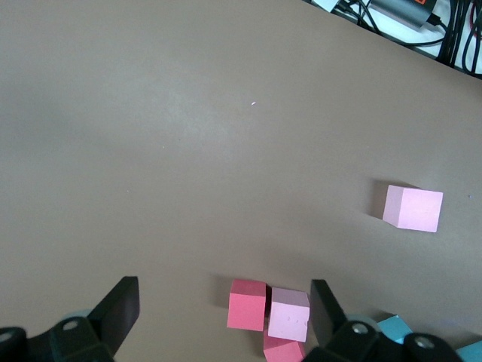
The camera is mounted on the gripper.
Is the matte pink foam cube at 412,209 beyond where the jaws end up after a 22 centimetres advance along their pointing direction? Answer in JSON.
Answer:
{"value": true}
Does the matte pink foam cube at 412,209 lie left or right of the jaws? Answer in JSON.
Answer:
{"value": "right"}
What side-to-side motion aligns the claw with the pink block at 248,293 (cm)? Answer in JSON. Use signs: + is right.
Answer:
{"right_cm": 1.9}
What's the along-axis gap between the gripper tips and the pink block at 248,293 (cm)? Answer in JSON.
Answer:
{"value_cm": 30.7}
